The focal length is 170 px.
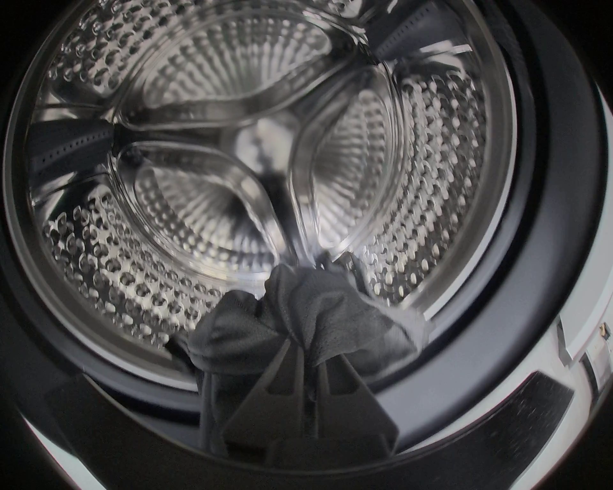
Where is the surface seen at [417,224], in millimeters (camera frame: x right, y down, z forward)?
(171, -31, 225)

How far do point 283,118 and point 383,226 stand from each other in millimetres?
239

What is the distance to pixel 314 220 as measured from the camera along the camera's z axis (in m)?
0.28

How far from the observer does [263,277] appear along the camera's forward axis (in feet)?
1.00

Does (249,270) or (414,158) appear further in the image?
(249,270)

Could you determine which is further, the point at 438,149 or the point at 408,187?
the point at 408,187

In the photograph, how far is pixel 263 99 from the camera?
0.16 meters

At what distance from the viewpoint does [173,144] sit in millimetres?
161

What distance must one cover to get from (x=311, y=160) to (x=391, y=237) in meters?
0.18

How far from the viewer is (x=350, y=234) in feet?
1.07

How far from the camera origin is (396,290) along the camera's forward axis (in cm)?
22.1

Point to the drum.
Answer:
[211, 211]

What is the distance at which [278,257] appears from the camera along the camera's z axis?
0.29m

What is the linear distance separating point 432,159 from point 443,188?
0.05 m

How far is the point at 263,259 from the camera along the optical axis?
306mm

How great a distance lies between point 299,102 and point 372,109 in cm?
12.9

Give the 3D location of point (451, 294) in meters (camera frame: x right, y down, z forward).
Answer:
(0.111, 0.038, 0.099)

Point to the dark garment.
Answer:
(307, 319)

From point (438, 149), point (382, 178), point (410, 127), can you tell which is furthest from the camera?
point (382, 178)
